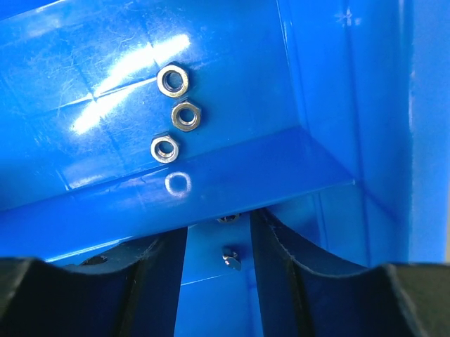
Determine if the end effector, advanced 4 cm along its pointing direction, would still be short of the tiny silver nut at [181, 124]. no
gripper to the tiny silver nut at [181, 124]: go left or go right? Going by the photo, left.
